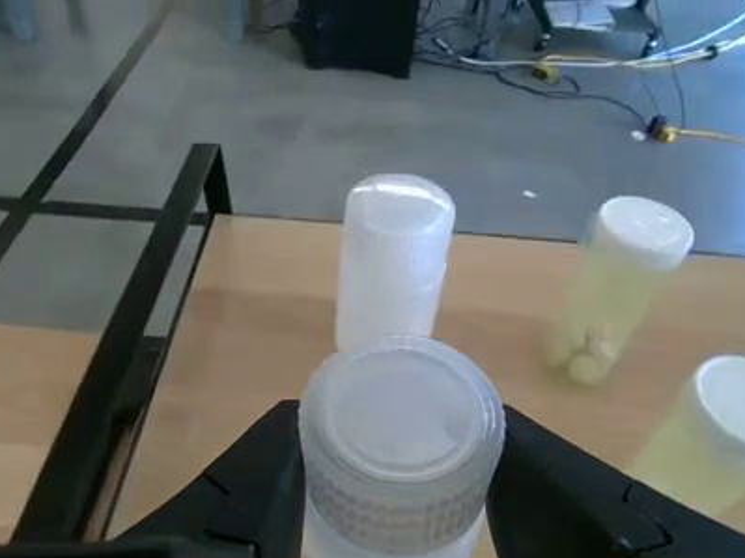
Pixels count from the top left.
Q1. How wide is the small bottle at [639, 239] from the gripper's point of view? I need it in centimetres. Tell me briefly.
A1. roughly 2.4 cm

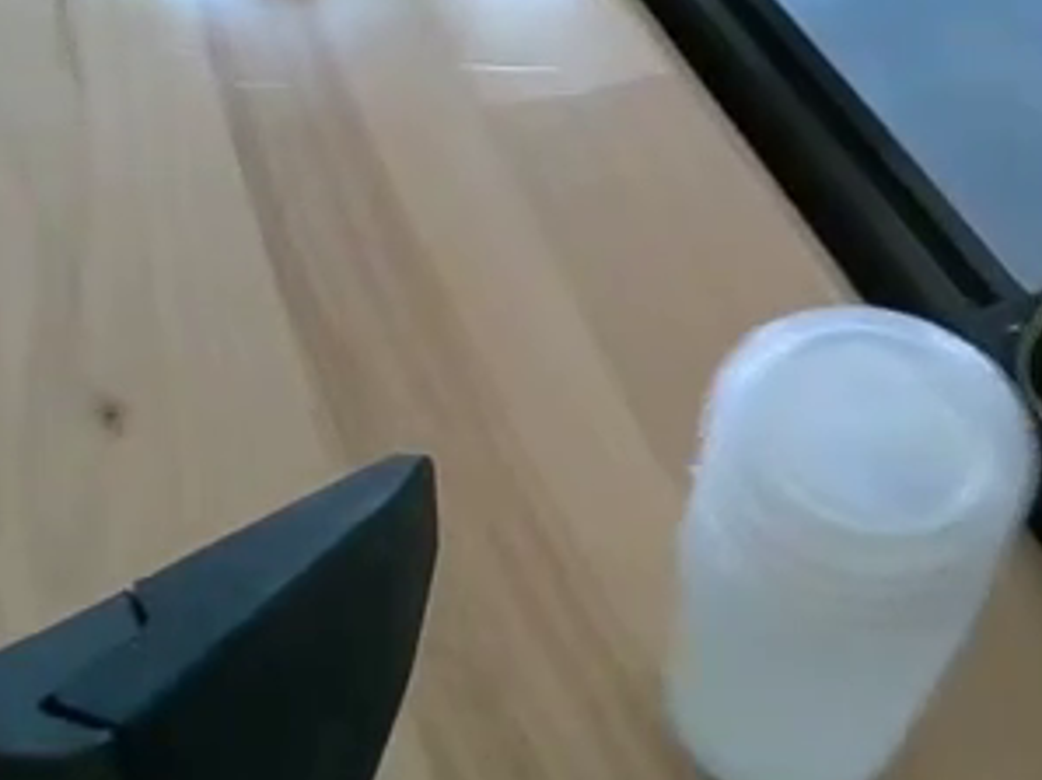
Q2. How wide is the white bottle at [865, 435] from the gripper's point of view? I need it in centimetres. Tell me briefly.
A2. roughly 3.0 cm

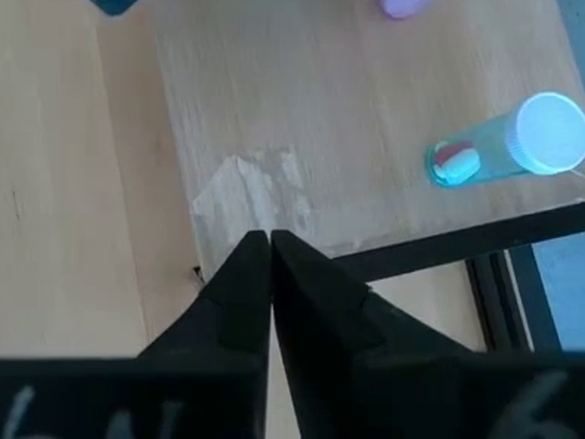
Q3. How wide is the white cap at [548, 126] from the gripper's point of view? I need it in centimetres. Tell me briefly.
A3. roughly 2.9 cm

